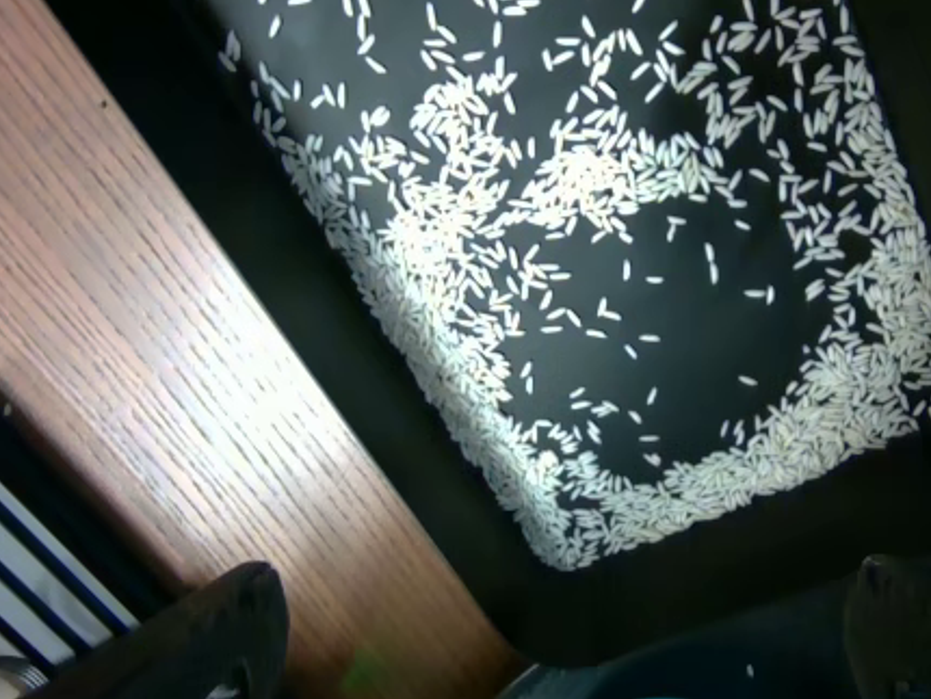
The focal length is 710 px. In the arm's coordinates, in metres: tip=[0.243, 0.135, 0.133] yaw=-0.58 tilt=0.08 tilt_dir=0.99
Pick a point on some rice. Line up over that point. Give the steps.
Rice: at (626, 239)
Spot straight below the gripper: (568, 293)
Offset right in the picture ≈ 0.018 m
Offset up in the picture ≈ 0.018 m
Picture right, in the arm's axes = (cos(yaw), sin(yaw)) = (cos(-0.58), sin(-0.58)) = (0.836, -0.548)
Picture up, in the arm's axes = (-sin(yaw), cos(yaw)) = (0.548, 0.836)
Move = offset right × picture right + offset up × picture up = 0.018 × (0.836, -0.548) + 0.018 × (0.548, 0.836) = (0.025, 0.005) m
Target = tip + move = (0.243, 0.135) + (0.025, 0.005) = (0.268, 0.140) m
Length of the move = √(0.025² + 0.005²) = 0.025 m
Lined up to begin with (within 0.02 m)? 0.025 ≥ 0.02, so no
